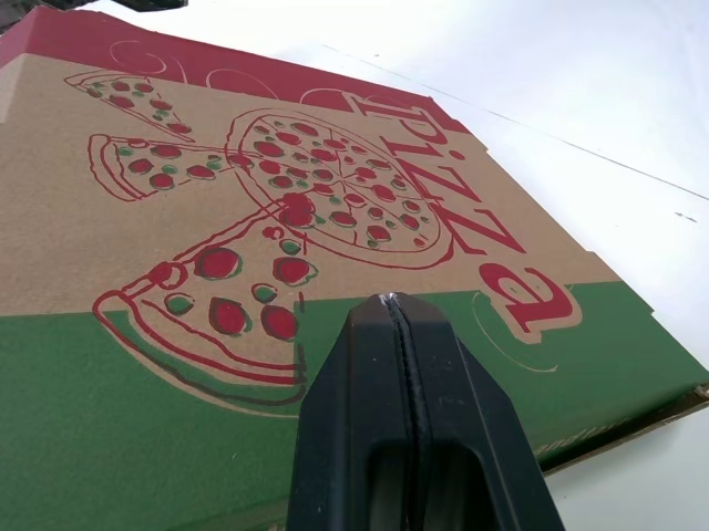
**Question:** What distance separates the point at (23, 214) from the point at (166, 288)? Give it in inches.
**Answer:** 1.6 inches

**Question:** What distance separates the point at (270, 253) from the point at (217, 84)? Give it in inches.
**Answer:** 4.1 inches

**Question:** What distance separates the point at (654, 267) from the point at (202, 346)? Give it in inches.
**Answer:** 9.2 inches

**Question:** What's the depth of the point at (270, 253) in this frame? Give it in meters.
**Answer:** 0.123 meters

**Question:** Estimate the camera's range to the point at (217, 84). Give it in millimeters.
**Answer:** 186 millimeters

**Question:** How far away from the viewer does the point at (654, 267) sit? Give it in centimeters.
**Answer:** 22.7 centimeters

